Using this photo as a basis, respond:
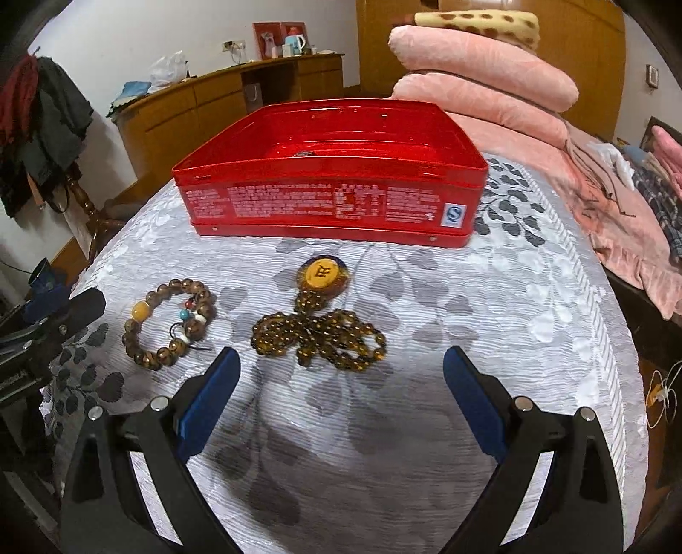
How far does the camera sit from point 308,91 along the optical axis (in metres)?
1.874

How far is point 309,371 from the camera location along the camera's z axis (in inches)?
5.26

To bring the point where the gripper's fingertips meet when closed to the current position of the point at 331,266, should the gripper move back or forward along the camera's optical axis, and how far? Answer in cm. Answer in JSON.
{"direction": "forward", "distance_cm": 4.3}

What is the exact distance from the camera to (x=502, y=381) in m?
0.119

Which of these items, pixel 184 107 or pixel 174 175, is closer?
pixel 174 175

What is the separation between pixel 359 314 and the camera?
15.6cm

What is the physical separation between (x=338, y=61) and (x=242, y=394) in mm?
2934

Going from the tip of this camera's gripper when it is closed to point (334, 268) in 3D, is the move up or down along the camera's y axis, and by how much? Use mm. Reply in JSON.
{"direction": "up", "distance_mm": 44}

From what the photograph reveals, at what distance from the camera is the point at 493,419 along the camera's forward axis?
6.2cm

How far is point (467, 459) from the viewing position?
0.095 m

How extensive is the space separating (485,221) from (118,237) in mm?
409

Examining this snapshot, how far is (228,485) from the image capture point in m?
0.090

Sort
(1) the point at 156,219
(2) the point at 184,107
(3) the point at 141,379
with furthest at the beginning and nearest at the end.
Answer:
(2) the point at 184,107 → (1) the point at 156,219 → (3) the point at 141,379

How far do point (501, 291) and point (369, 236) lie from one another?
0.345 feet

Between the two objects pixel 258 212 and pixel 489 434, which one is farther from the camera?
pixel 258 212

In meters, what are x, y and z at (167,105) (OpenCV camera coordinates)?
(-0.971, -0.966, 0.966)

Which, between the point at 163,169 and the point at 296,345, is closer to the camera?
the point at 296,345

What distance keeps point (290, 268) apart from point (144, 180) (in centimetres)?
179.4

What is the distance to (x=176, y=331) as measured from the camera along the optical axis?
150 millimetres

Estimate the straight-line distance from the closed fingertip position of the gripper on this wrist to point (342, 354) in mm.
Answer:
6

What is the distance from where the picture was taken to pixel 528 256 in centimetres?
18.0

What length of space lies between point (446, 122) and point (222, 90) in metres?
1.669

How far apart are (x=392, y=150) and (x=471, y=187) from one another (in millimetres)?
207

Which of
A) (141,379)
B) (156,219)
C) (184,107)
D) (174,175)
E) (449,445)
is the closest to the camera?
(449,445)

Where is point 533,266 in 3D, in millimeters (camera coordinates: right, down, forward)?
(156, -11, 172)

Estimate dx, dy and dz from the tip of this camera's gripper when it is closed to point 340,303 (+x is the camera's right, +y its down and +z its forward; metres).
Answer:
(-0.002, -0.022, 0.033)

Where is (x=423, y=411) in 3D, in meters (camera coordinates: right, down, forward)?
(0.040, 0.066, 0.115)
